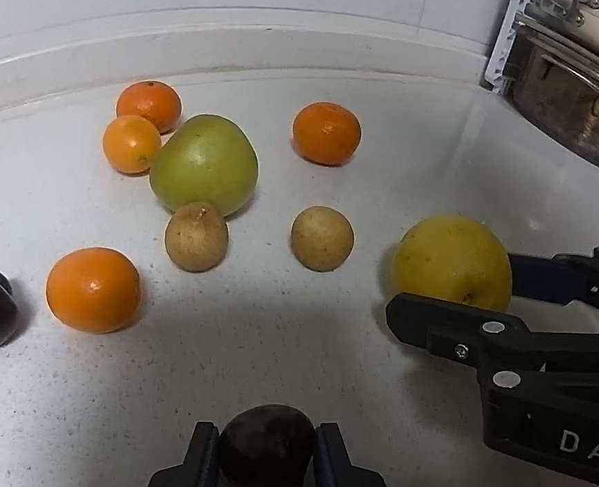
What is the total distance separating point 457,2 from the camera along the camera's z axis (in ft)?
1.467

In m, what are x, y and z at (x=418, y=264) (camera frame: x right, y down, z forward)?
(0.043, 0.007, 0.149)

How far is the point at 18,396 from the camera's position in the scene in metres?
0.114

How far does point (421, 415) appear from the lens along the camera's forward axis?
138mm

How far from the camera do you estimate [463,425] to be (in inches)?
5.41

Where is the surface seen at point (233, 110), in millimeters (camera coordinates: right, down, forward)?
(-47, -101, 305)

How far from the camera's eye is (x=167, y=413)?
12.2cm

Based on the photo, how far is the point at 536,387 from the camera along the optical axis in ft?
0.266

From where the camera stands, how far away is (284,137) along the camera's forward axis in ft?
0.924

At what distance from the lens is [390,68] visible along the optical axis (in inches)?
17.98

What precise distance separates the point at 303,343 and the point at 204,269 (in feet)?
0.164

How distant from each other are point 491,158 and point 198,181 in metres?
0.268

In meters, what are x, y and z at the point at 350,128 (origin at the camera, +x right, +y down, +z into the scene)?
(0.030, -0.068, 0.243)

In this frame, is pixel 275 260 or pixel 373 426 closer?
pixel 373 426

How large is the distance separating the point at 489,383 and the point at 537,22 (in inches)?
20.88

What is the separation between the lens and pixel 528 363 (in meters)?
0.098

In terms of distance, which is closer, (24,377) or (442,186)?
(24,377)

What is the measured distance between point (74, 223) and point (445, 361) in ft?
0.590

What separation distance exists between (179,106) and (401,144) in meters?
0.160

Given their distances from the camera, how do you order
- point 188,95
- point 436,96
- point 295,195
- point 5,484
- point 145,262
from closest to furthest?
1. point 5,484
2. point 145,262
3. point 295,195
4. point 188,95
5. point 436,96

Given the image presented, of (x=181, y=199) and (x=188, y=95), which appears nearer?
(x=181, y=199)

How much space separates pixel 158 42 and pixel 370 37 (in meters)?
0.222

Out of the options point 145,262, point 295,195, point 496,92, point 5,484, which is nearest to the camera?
point 5,484
